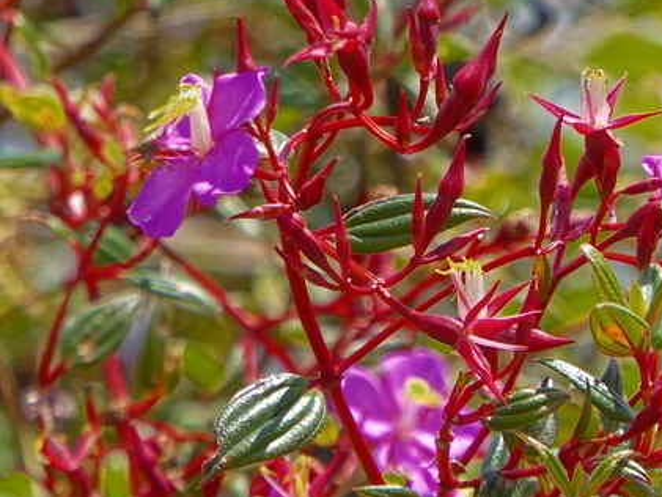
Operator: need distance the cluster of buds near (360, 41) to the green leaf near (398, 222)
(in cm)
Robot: 3 cm.
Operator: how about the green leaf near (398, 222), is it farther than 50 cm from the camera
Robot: No.
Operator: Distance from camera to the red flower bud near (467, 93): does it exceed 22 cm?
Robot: Yes.
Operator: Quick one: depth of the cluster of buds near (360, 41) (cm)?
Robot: 36 cm.
